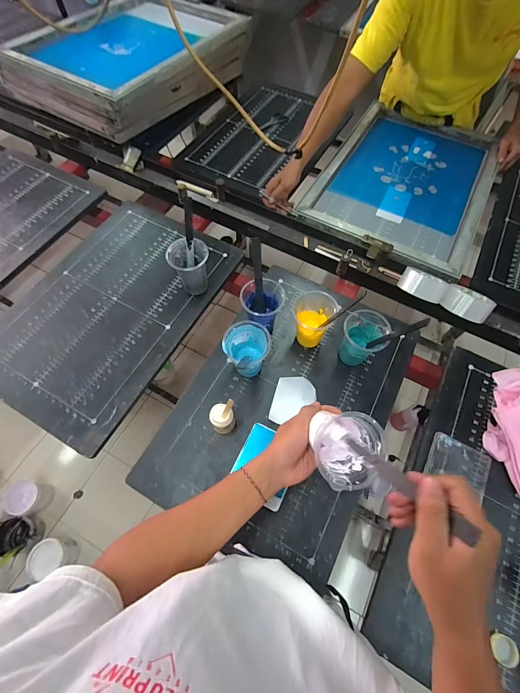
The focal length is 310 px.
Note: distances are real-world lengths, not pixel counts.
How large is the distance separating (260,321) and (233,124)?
787 millimetres

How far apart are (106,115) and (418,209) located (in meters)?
0.895

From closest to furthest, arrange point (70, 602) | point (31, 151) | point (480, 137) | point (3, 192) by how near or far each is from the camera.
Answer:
point (70, 602) → point (3, 192) → point (480, 137) → point (31, 151)

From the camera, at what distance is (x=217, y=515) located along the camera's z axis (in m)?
0.387

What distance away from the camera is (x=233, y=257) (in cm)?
80.1

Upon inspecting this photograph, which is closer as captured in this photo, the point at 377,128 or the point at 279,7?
the point at 377,128

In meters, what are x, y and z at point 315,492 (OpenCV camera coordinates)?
(0.102, 0.270, 0.568)

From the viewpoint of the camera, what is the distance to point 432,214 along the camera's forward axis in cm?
88.9

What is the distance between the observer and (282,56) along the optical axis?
6.351ft

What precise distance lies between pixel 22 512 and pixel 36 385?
838 mm

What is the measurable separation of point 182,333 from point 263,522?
42.5cm

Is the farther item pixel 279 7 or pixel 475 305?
pixel 279 7

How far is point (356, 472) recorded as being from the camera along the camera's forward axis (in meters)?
0.384

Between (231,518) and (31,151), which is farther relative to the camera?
(31,151)

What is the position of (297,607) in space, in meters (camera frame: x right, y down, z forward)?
(0.043, 0.299, 0.351)

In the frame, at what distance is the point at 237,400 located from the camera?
0.642m

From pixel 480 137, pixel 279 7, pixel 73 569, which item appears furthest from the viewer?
pixel 279 7

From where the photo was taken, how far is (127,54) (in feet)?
3.060

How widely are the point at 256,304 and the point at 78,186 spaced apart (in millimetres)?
684

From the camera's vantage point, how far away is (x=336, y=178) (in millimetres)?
943

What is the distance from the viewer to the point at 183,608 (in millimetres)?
272

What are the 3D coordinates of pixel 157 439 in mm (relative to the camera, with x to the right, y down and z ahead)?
(-205, 185, 611)

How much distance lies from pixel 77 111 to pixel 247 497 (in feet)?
3.597
